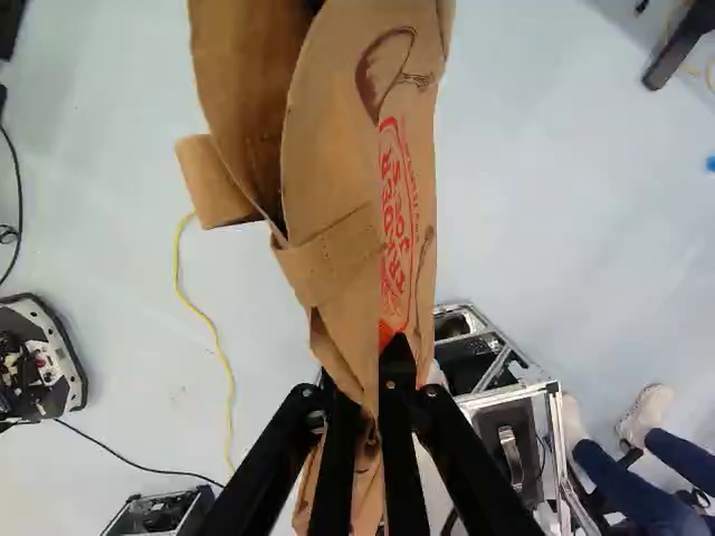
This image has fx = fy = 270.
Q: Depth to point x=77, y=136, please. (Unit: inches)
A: 35.9in.
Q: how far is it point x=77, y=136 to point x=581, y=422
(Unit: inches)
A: 90.7in.
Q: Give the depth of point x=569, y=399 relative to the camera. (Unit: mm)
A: 1119mm.
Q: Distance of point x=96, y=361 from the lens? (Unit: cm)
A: 113.5cm.
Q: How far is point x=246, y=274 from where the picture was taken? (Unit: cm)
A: 102.9cm.
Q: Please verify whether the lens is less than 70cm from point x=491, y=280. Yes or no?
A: No.
